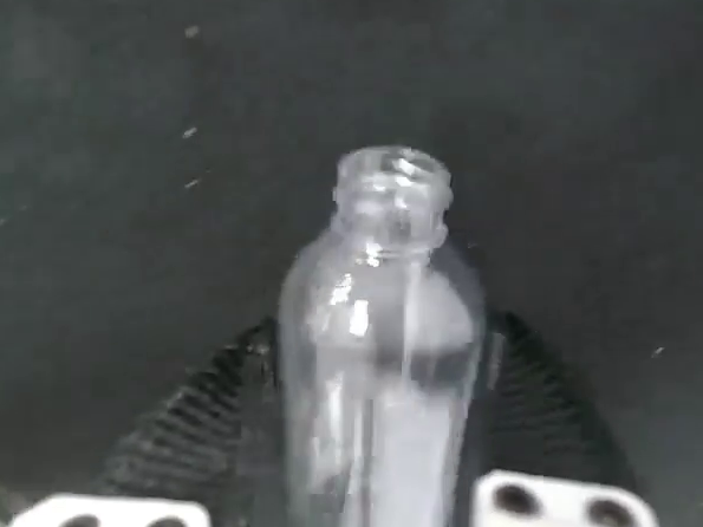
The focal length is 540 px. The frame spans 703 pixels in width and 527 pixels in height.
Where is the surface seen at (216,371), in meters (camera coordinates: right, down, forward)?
(-0.027, 0.022, 0.107)

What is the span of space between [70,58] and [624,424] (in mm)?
175

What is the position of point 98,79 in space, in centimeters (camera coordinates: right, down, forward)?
(-5.4, -3.9, 11.4)

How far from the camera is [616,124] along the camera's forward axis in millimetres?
123

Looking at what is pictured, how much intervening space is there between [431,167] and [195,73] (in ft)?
0.18

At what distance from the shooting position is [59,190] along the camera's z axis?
12.4 centimetres

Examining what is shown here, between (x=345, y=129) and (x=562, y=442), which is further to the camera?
(x=345, y=129)

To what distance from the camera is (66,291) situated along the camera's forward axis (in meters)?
0.14

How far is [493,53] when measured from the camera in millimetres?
115

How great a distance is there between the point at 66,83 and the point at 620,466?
0.418 feet

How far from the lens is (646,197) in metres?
0.13

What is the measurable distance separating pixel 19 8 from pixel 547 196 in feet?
0.40

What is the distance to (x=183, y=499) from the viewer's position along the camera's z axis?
0.265 ft

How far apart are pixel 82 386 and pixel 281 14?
11.1 cm

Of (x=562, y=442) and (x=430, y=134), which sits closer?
(x=562, y=442)

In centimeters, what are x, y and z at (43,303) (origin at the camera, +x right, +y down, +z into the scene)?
(-7.9, 1.0, 13.7)

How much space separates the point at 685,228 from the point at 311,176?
0.09m

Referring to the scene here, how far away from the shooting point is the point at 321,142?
4.79 inches

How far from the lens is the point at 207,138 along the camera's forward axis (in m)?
0.12

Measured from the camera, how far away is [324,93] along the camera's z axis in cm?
11.7
